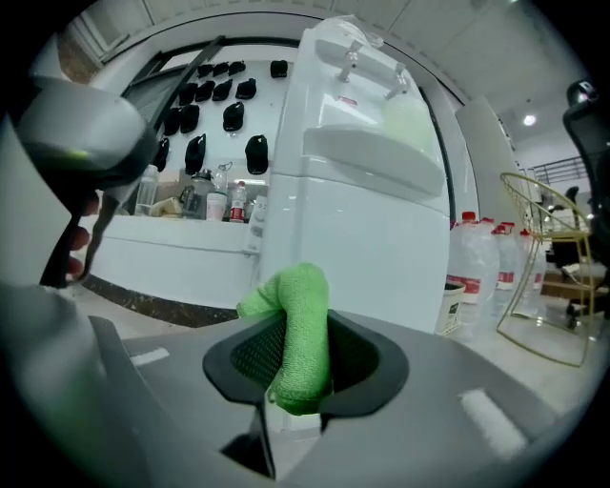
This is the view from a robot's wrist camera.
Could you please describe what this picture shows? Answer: A fisheye view shows a gripper with a green cloth in an indoor space, facing a white water dispenser, with large clear bottles and a gold-coloured wire-framed stool to the right.
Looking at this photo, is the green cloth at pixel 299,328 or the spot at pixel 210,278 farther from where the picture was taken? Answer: the spot at pixel 210,278
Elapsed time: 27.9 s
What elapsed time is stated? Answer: 27.9 s
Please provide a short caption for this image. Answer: Gripper before a white water dispenser
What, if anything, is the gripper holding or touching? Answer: The gripper is holding a green cloth.
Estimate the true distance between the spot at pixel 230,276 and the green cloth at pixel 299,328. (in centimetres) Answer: 42.0 centimetres
